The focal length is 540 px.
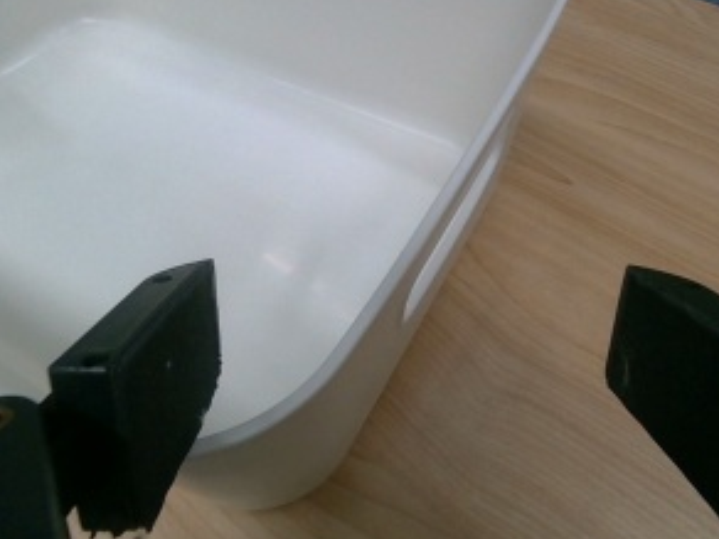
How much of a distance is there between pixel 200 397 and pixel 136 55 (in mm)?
262

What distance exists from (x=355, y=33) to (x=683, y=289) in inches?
7.80

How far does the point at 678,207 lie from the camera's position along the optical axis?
0.765 feet

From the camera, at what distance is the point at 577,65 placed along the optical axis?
29.2cm

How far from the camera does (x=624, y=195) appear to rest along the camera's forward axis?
0.780 ft

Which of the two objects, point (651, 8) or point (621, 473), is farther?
point (651, 8)

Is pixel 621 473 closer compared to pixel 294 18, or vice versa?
pixel 621 473

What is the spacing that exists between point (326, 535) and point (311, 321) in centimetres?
7.4

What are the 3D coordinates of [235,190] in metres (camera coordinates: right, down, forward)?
(-0.055, -0.035, 0.238)

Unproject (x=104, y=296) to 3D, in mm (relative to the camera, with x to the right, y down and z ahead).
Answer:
(-100, 11, 208)

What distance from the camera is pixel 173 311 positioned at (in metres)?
0.081

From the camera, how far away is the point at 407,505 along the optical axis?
0.165m

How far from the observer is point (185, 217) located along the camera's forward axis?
230 mm

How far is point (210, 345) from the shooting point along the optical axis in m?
0.096

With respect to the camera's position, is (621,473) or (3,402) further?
(621,473)

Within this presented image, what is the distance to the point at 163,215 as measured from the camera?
0.757 ft

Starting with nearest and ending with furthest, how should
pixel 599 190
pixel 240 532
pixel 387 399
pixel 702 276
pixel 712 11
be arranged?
pixel 240 532 < pixel 387 399 < pixel 702 276 < pixel 599 190 < pixel 712 11

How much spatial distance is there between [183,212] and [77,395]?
6.94 inches

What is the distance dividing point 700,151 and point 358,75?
16.7 cm

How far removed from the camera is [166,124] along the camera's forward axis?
26.2 cm

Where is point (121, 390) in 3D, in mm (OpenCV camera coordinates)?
(-29, 15, 66)

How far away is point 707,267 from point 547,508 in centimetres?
12.3

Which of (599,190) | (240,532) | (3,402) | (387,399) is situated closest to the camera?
(3,402)
